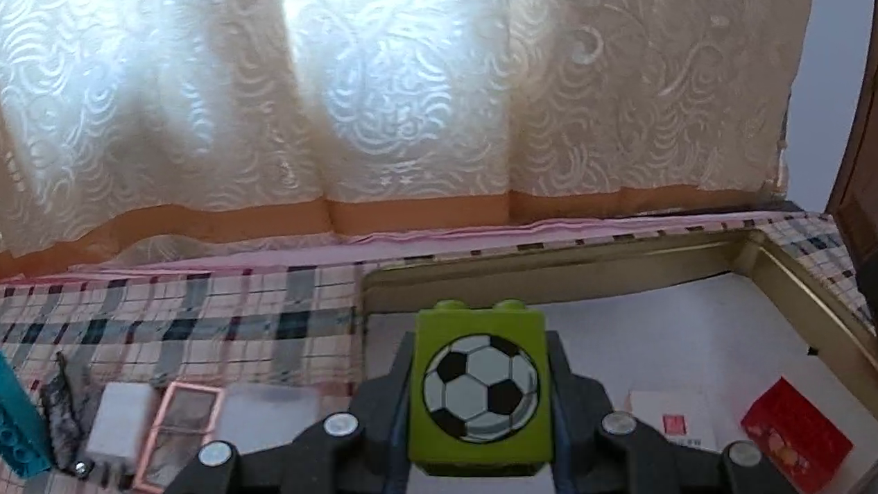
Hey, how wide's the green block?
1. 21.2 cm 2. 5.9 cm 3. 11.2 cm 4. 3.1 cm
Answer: 4.
